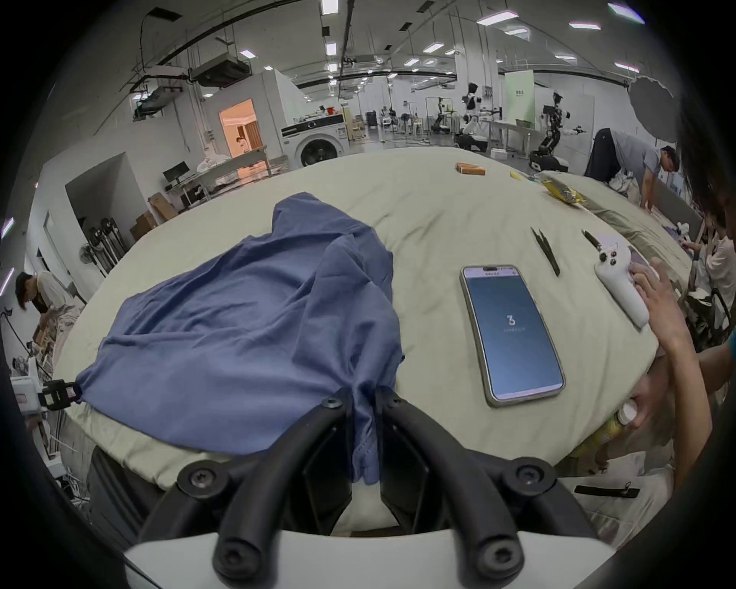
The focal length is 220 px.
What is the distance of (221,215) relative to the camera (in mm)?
583

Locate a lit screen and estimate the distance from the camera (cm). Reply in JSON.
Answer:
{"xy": [511, 335], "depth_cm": 16.4}

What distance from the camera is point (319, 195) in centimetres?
50.5

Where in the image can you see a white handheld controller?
[620, 284]

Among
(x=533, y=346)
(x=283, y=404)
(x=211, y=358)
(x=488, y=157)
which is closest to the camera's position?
(x=283, y=404)

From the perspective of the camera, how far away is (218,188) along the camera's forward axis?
490.1 centimetres

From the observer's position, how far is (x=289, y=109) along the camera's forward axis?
4.79 meters

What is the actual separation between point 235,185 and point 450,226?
638.5 centimetres

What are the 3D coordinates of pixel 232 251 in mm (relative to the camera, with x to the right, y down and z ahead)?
(-216, -69, 300)

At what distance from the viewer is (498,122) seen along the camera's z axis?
309.6 centimetres

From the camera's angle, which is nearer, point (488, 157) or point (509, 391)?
point (509, 391)

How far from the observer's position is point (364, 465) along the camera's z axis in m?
0.10

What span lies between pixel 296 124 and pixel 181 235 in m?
1.61

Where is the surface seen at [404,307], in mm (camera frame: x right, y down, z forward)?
(36, 12, 214)

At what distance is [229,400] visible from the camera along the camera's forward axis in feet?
0.37

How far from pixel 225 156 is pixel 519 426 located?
2.73 meters

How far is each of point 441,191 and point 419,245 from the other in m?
0.24

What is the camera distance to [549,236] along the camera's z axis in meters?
0.27

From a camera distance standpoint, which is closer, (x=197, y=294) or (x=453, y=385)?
(x=453, y=385)
